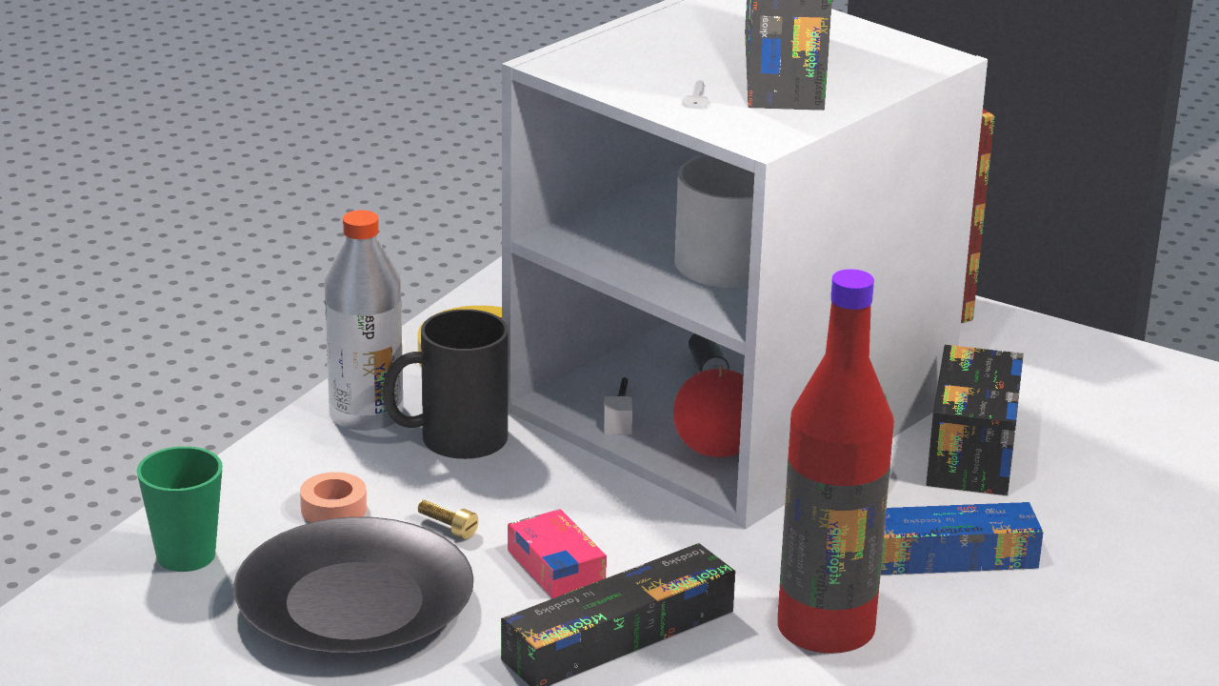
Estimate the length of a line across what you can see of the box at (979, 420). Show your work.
True size: about 6.7 cm
Edge pixels: (933, 415), (1015, 424)
Size in the image = sqrt((1015 - 933)^2 + (424 - 415)^2) = 82 px
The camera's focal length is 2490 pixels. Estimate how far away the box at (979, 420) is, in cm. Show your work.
Distance from the camera = focal length * true size / size in the image = 2490 * 6.7 / 82 = 203.5 cm
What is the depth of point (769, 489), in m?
2.048
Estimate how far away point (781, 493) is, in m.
2.065
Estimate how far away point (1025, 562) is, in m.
1.996
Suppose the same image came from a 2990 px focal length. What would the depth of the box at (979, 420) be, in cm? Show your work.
Distance from the camera = focal length * true size / size in the image = 2990 * 6.7 / 82 = 244.3 cm
